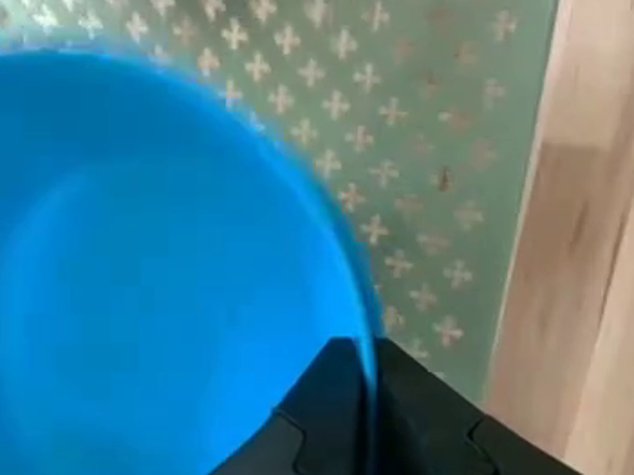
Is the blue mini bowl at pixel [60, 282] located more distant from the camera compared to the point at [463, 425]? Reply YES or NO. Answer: YES
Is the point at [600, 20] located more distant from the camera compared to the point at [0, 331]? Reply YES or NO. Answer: YES
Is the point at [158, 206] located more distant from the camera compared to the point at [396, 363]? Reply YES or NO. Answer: YES
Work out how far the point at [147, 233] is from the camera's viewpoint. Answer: Depth: 5.0 inches.
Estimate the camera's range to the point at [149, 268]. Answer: Looks like 5.0 inches.
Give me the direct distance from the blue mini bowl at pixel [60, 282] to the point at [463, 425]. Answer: Around 3.9 inches.
